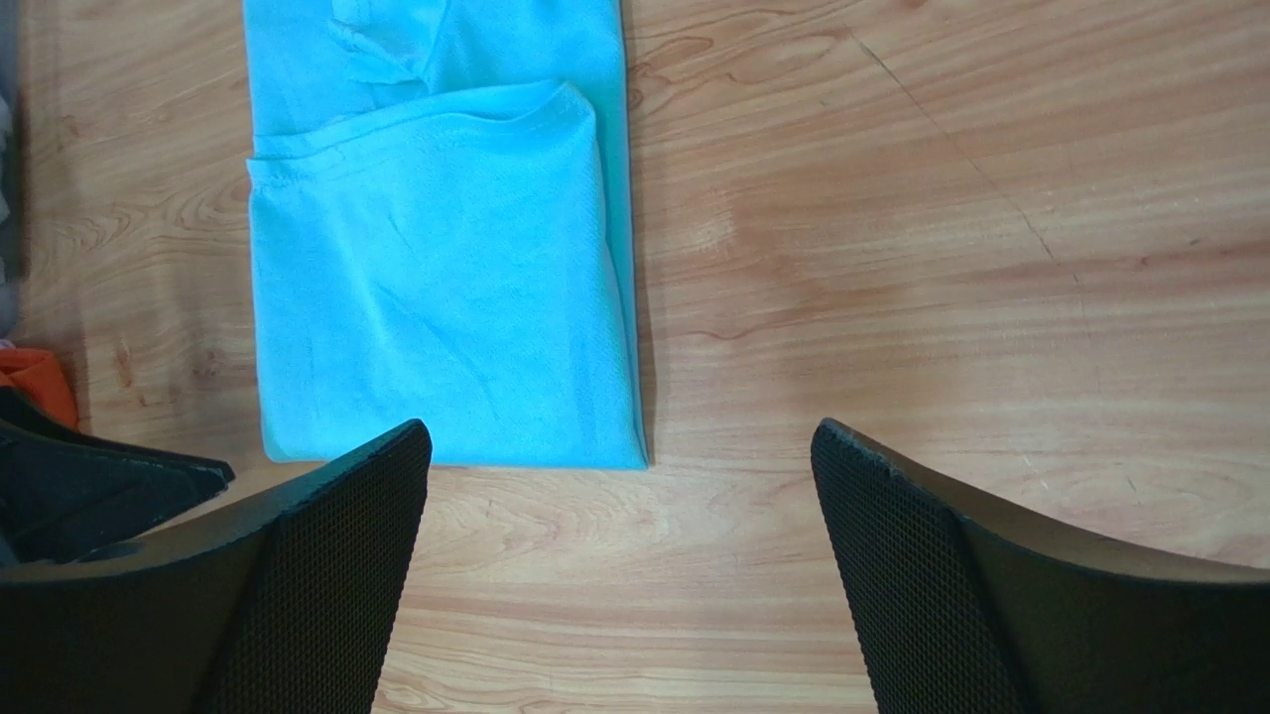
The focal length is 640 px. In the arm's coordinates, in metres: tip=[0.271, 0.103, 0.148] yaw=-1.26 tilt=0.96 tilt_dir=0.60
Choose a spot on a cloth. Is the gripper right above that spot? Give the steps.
Cloth: at (443, 274)
Spot straight below the gripper: (750, 400)
Error right in the picture ≈ -0.141 m
Error up in the picture ≈ 0.061 m
Picture right, in the arm's axes = (cos(yaw), sin(yaw)) = (cos(-1.26), sin(-1.26)) = (0.306, -0.952)
Picture up, in the arm's axes = (-sin(yaw), cos(yaw)) = (0.952, 0.306)
Move = error right × picture right + error up × picture up = -0.141 × (0.306, -0.952) + 0.061 × (0.952, 0.306) = (0.015, 0.153) m
Goal = tip + move = (0.271, 0.103) + (0.015, 0.153) = (0.286, 0.256) m
Distance to move = √(0.015² + 0.153²) = 0.154 m
Lined up (within 0.02 m)? 0.154 ≥ 0.02, so no
